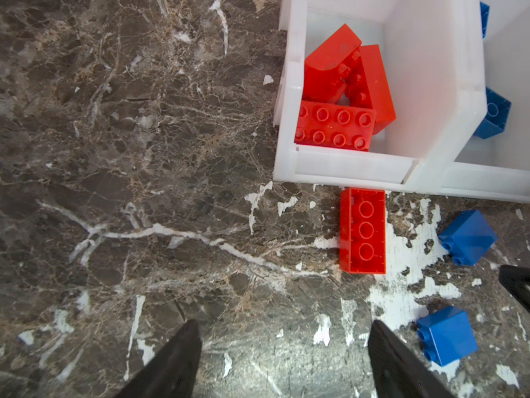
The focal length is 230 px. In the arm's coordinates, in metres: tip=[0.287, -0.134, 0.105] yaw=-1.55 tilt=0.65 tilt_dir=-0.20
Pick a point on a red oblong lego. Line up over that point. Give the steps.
Red oblong lego: pixel (363, 230)
Going straight down, the gripper lands at: (261, 288)
Gap right in the image ≈ 0.083 m
Gap up in the image ≈ 0.043 m
Image right, in the arm's axes = (cos(yaw), sin(yaw)) = (cos(-1.55), sin(-1.55)) = (0.021, -1.000)
Image up, in the arm's axes = (-sin(yaw), cos(yaw)) = (1.000, 0.021)
Move = gap right × image right + gap up × image up = 0.083 × (0.021, -1.000) + 0.043 × (1.000, 0.021) = (0.045, -0.082) m
Goal = tip + move = (0.287, -0.134) + (0.045, -0.082) = (0.332, -0.216) m
Length of the move = √(0.045² + (-0.082)²) = 0.094 m
Lined up before moving (within 0.02 m)? 0.094 ≥ 0.02, so no
